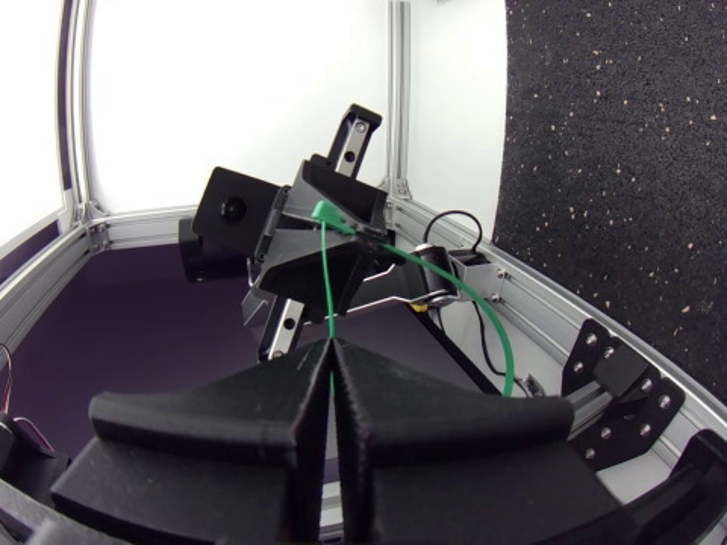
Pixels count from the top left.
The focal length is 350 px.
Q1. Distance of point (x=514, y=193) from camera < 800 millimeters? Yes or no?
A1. Yes

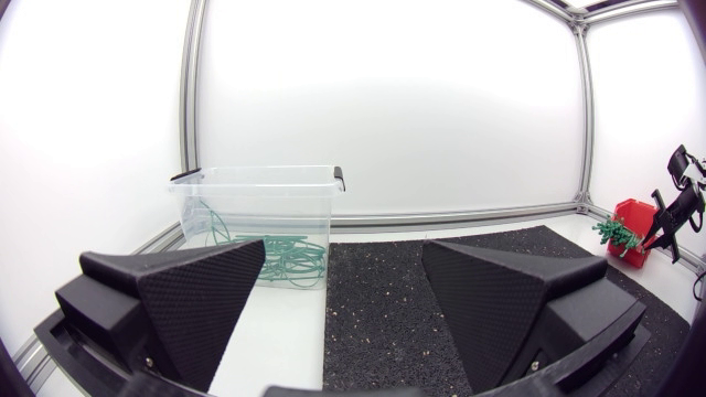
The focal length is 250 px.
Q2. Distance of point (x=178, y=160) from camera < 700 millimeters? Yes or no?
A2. Yes

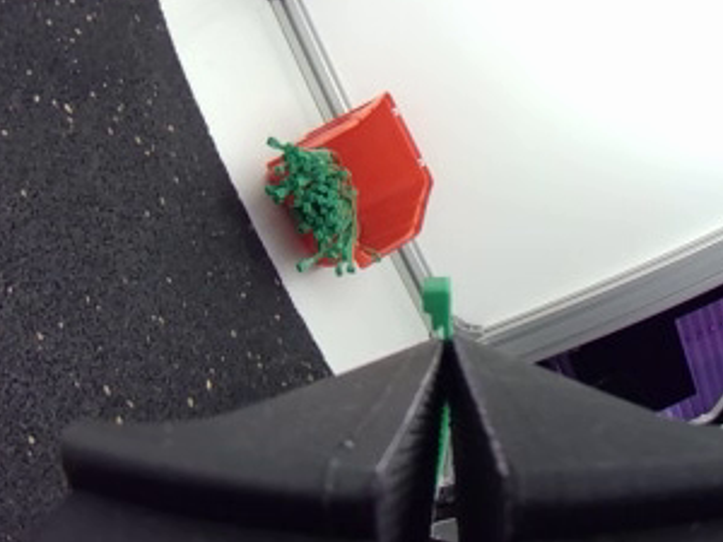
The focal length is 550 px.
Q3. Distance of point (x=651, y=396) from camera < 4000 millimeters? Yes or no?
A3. Yes

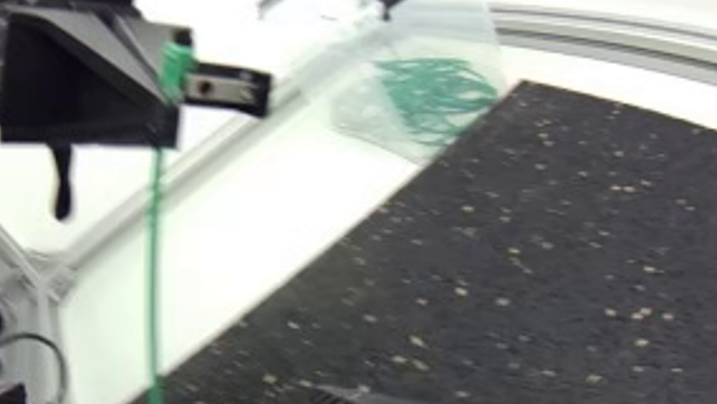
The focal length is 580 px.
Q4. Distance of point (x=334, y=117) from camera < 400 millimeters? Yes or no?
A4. No

